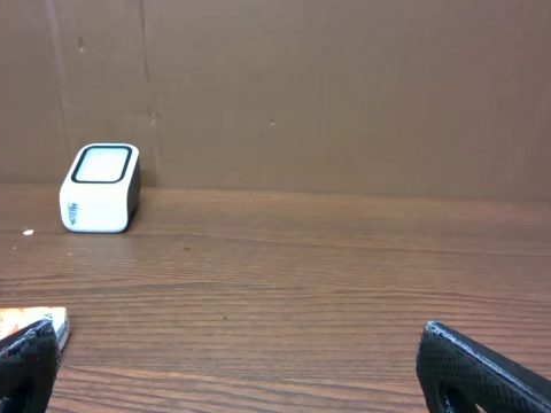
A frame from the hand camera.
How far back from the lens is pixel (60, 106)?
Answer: Close to 57.0 cm.
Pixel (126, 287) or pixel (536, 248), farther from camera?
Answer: Probably pixel (536, 248).
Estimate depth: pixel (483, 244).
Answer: 52.1 cm from the camera.
